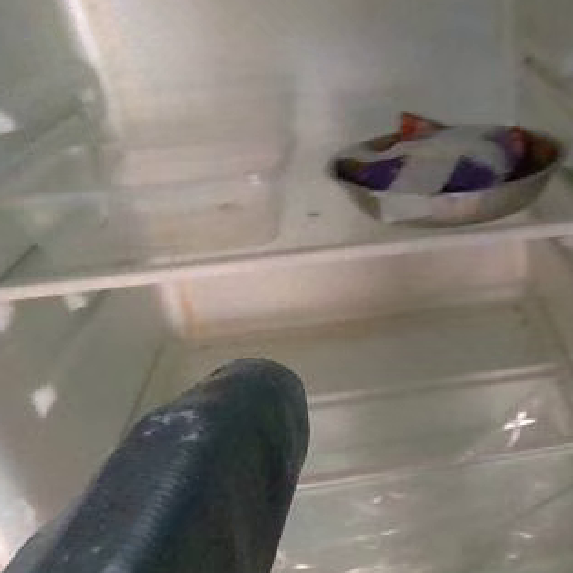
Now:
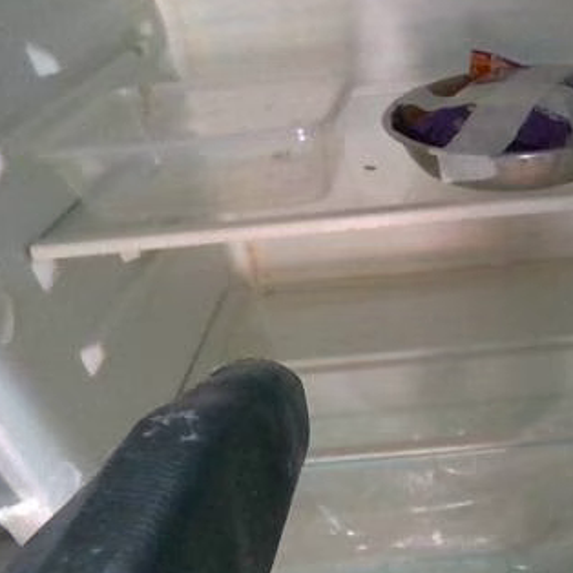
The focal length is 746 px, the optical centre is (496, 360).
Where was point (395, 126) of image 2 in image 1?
[338, 175]
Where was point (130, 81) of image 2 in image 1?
[80, 140]
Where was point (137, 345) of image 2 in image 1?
[85, 390]
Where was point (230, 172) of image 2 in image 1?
[186, 217]
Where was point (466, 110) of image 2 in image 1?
[399, 161]
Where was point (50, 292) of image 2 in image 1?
[6, 334]
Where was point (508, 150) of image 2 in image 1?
[442, 191]
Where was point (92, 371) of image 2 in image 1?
[44, 412]
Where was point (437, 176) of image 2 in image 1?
[377, 217]
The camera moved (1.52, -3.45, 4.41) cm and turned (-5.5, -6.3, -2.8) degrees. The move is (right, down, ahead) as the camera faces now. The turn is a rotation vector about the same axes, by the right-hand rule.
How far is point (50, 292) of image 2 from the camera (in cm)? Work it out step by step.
In image 1: (6, 334)
Lens distortion: small
With the camera's turn undone = (6, 334) rotated by (5.5, 6.3, 2.8) degrees = (116, 245)
Parallax in x = 116 − 50 = 66 px
Pixels from centre = 116 − 496 = -380 px
Depth = (focal length × move right − pixels from centre × move ahead) / parallax = (746 × 1.52 − (-380) × 4.41) / 66 = (1133.92 − (-1675.8)) / 66 = 2809.72 / 66 = 42.6 cm
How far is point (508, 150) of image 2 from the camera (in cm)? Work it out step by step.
In image 1: (442, 191)
Lens distortion: small
With the camera's turn undone = (442, 191) rotated by (5.5, 6.3, 2.8) degrees = (534, 114)
Parallax in y = 114 − 150 = -36 px
Pixels from centre = 114 − 360 = -246 px
Depth = (focal length × move down − pixels from centre × move ahead) / parallax = (746 × (-3.45) − (-246) × 4.41) / (-36) = (-2573.7 − (-1084.86)) / (-36) = -1488.84 / (-36) = 41.4 cm
